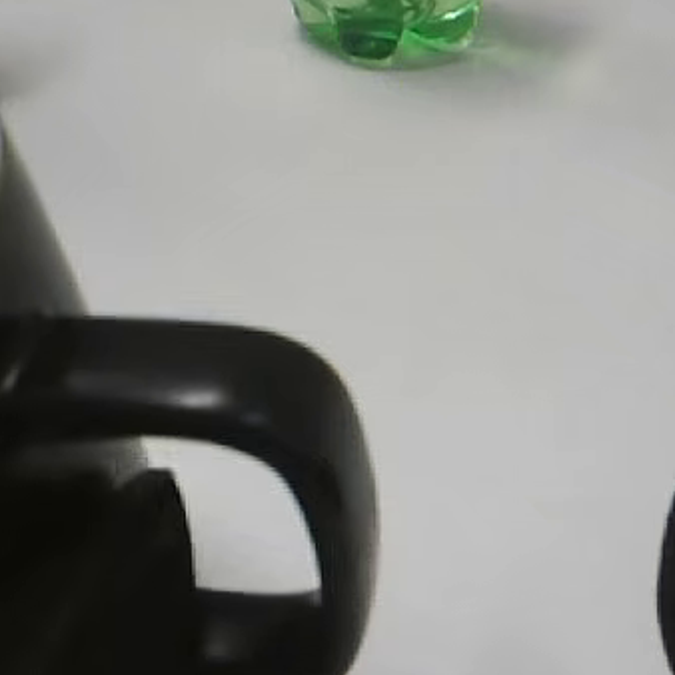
Q1. Compute the x-y correction (end-effector frame, no approach) needed to point the gripper at the handle at x=298, y=446. Reply in plain English.
A1. Translate 0.013 m left and 0.026 m up.

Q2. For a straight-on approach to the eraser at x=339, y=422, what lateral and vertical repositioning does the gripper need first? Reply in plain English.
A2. I don't see any eraser in this image.

